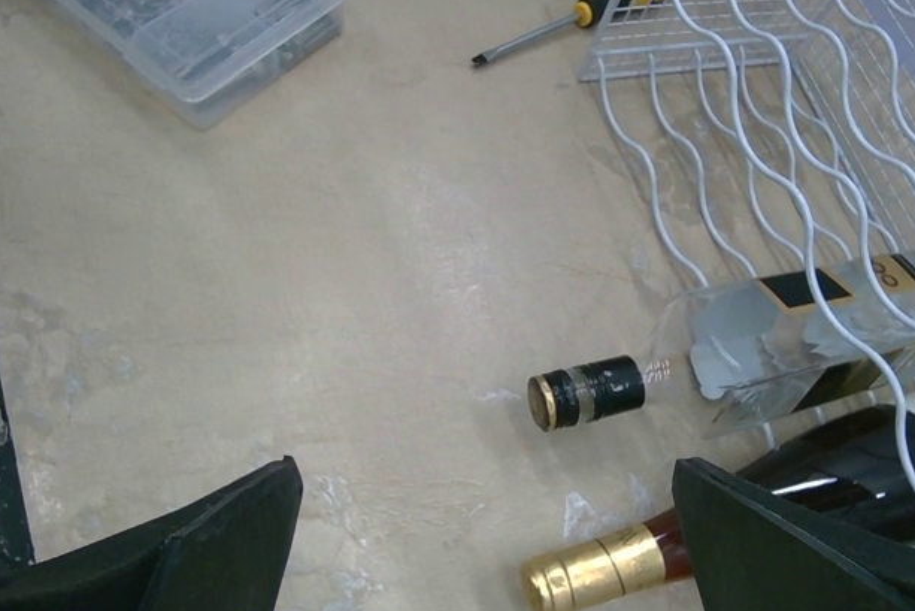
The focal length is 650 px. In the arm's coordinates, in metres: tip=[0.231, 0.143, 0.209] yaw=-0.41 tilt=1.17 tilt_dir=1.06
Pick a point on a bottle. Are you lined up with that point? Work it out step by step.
Bottle: at (835, 469)
Spot straight below the gripper: (398, 544)
Offset right in the picture ≈ 0.209 m
Offset up in the picture ≈ 0.031 m
Picture right, in the arm's axes = (cos(yaw), sin(yaw)) = (cos(-0.41), sin(-0.41)) = (0.917, -0.399)
Picture up, in the arm's axes = (-sin(yaw), cos(yaw)) = (0.399, 0.917)
Move = offset right · picture right + offset up · picture up = 0.209 · (0.917, -0.399) + 0.031 · (0.399, 0.917) = (0.204, -0.055) m
New position = tip + move = (0.231, 0.143) + (0.204, -0.055) = (0.435, 0.088) m
Distance to move = √(0.204² + (-0.055)²) = 0.211 m
Lined up (within 0.02 m)? 0.211 ≥ 0.02, so no
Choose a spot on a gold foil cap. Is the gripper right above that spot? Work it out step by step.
Gold foil cap: at (609, 566)
Spot straight below the gripper: (398, 544)
Offset right in the picture ≈ 0.093 m
Offset up in the picture ≈ -0.013 m
Picture right, in the arm's axes = (cos(yaw), sin(yaw)) = (cos(-0.41), sin(-0.41)) = (0.917, -0.399)
Picture up, in the arm's axes = (-sin(yaw), cos(yaw)) = (0.399, 0.917)
Move = offset right · picture right + offset up · picture up = 0.093 · (0.917, -0.399) + (-0.013) · (0.399, 0.917) = (0.080, -0.049) m
New position = tip + move = (0.231, 0.143) + (0.080, -0.049) = (0.311, 0.094) m
Distance to move = √(0.080² + (-0.049)²) = 0.094 m
Lined up (within 0.02 m)? 0.094 ≥ 0.02, so no
